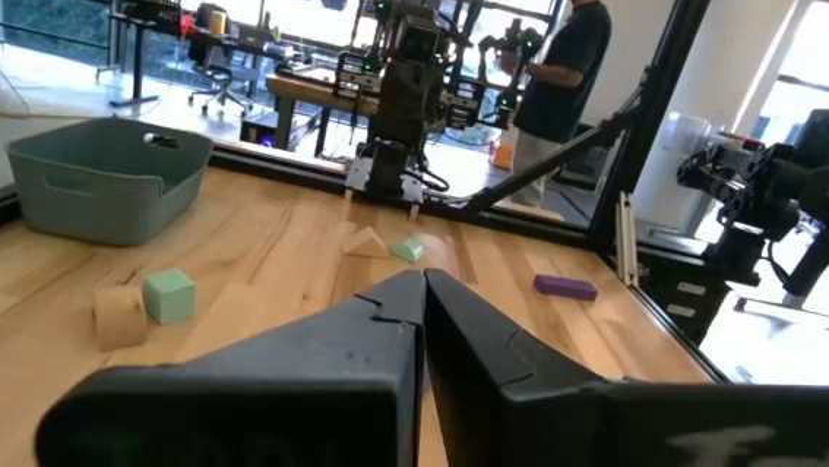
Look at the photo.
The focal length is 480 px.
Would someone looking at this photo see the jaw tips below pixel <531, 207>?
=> yes
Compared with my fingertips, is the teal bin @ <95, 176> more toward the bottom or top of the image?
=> top
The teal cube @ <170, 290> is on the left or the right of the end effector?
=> left
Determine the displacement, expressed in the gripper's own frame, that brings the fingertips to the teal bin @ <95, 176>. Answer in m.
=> 0.264 meters left; 0.062 meters down; 0.310 meters forward
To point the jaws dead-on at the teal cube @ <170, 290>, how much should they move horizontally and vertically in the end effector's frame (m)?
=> 0.172 meters left; 0.130 meters down
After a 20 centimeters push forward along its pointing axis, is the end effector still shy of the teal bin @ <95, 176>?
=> yes
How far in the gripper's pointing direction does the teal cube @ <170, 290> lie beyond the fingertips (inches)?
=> 8.9 inches
